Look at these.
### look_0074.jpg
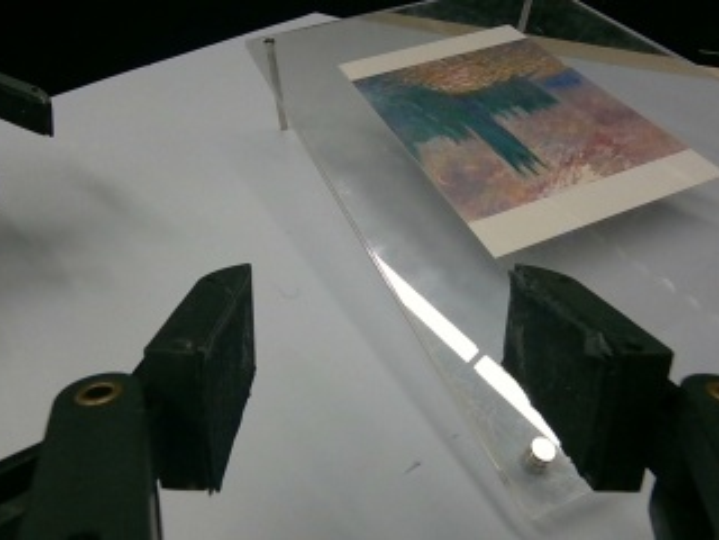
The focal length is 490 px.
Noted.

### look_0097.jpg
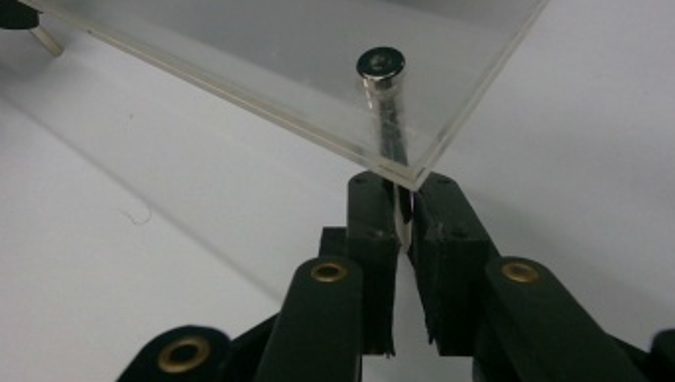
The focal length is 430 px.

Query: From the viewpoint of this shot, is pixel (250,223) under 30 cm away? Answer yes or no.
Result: Yes
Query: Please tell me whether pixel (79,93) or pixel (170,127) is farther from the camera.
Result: For pixel (79,93) versus pixel (170,127), the deeper object is pixel (79,93).
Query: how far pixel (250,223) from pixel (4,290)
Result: The distance from pixel (250,223) to pixel (4,290) is 10.3 cm.
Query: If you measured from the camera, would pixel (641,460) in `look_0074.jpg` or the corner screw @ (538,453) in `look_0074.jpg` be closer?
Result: From the camera's viewpoint, the closer of pixel (641,460) in `look_0074.jpg` and the corner screw @ (538,453) in `look_0074.jpg` is pixel (641,460) in `look_0074.jpg`.
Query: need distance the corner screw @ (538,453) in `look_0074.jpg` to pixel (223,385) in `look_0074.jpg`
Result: The straight-line distance between the corner screw @ (538,453) in `look_0074.jpg` and pixel (223,385) in `look_0074.jpg` is 12.5 cm.
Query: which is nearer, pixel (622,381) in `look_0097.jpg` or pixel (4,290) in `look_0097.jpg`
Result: Checking pixel (622,381) in `look_0097.jpg` against pixel (4,290) in `look_0097.jpg`, the one with less depth is pixel (622,381) in `look_0097.jpg`.
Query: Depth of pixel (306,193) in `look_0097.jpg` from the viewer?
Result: The image puts pixel (306,193) in `look_0097.jpg` at a depth of 14.5 cm.
